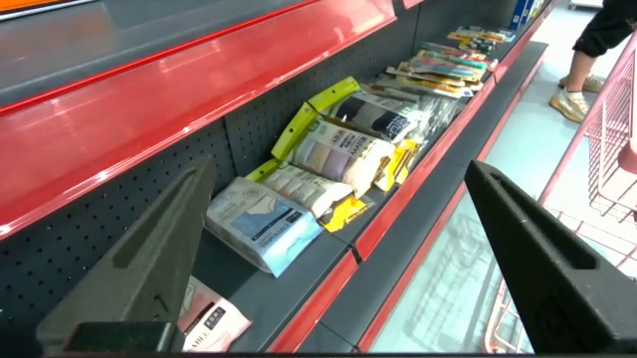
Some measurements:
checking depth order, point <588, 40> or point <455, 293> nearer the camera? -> point <455, 293>
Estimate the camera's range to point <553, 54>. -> about 2.313 m
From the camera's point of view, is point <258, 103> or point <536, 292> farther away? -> point <258, 103>
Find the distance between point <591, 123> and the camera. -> about 0.709 m
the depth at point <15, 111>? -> about 0.129 m
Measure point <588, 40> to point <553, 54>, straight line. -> about 0.705 m
